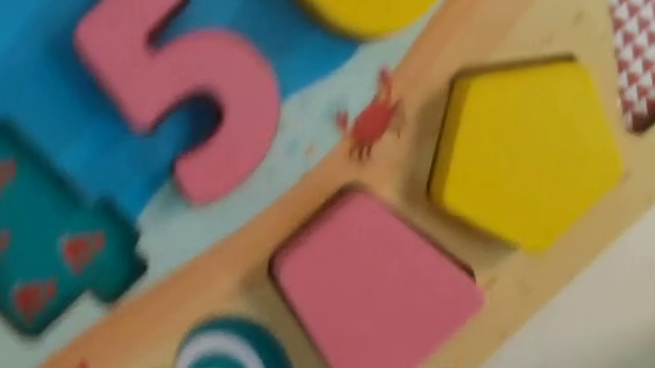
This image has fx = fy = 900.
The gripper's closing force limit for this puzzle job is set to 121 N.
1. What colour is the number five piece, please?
It is pink.
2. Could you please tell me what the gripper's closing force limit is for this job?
It is 121 N.
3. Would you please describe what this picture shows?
It shows a slightly blurry close-up of a colourful children's puzzle board with a beach-like design, holding a number piece and several shape pieces.
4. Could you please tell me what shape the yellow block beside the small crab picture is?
It is a pentagon.
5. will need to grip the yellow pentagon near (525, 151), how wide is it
Looks like 4 cm.
